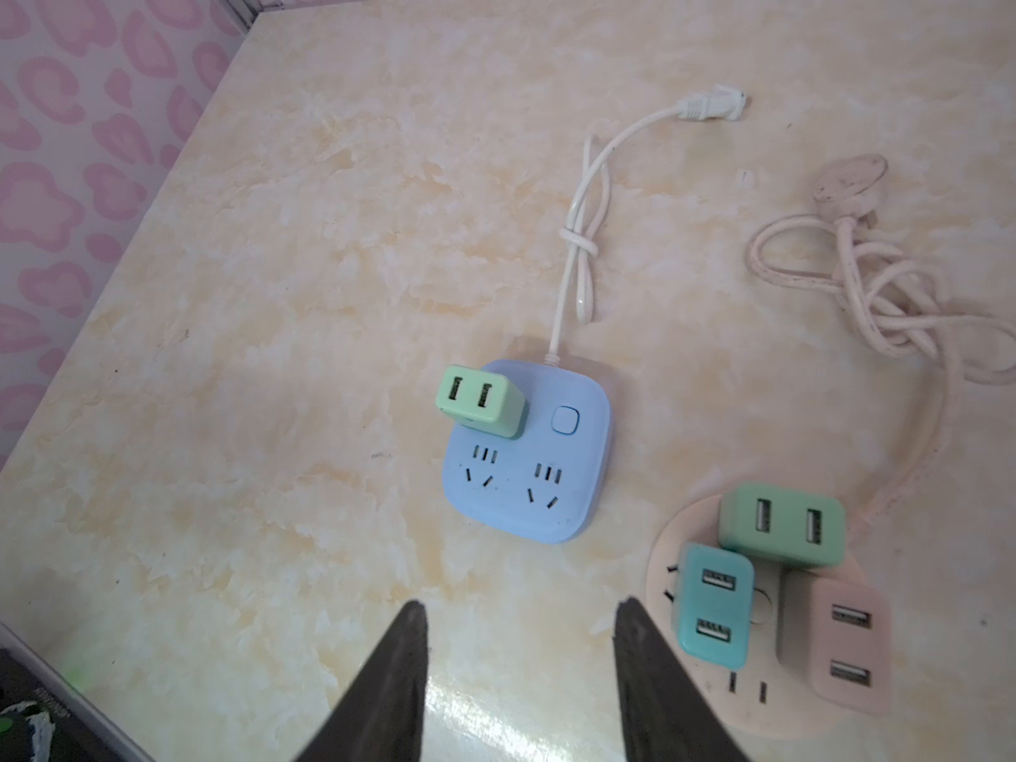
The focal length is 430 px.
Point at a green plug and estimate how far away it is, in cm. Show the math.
Pixel: (480, 398)
Opposite edges: (473, 428), (489, 372)
Size in pixels = √((489 - 473)² + (428 - 372)²) = 58 px
True size ≈ 2.9 cm
Distance from the camera = focal length × true size / size in pixels = 430 × 2.9 / 58 = 21.5 cm
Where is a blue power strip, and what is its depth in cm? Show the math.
Pixel: (522, 482)
Opposite edges: (453, 428), (603, 469)
Size in pixels = √((603 - 453)² + (469 - 428)²) = 156 px
True size ≈ 9.8 cm
Distance from the camera = focal length × true size / size in pixels = 430 × 9.8 / 156 = 27.0 cm
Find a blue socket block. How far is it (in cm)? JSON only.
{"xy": [713, 596], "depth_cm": 17.3}
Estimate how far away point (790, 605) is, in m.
0.186
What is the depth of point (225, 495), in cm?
35.3
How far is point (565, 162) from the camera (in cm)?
35.6
